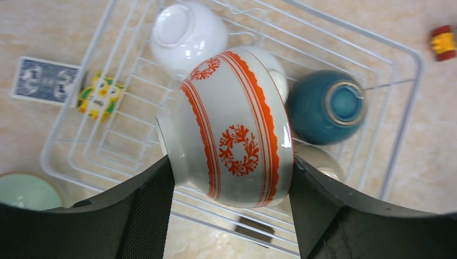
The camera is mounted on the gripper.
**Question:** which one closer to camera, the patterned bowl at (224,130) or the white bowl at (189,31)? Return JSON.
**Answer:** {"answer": "patterned bowl"}

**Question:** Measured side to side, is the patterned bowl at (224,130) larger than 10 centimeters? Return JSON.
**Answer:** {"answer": false}

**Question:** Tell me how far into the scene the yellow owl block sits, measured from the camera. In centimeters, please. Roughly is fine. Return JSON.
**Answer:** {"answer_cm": 35}

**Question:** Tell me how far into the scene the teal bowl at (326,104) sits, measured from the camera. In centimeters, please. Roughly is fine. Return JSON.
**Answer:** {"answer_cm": 32}

